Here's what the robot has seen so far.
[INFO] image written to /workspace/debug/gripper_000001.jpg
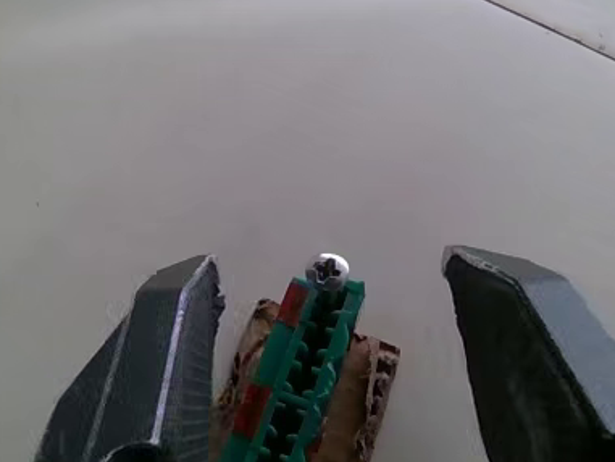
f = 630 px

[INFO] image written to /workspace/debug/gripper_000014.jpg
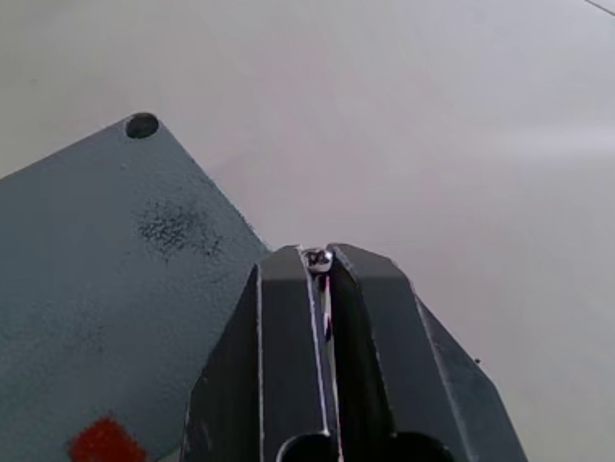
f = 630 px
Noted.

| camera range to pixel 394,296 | 7.9 cm |
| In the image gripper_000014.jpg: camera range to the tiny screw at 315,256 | 10.6 cm |
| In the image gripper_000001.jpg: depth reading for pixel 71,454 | 5.9 cm |
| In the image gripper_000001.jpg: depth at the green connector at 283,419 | 10.4 cm |
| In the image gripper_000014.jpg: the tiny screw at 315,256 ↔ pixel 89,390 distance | 4.3 cm |
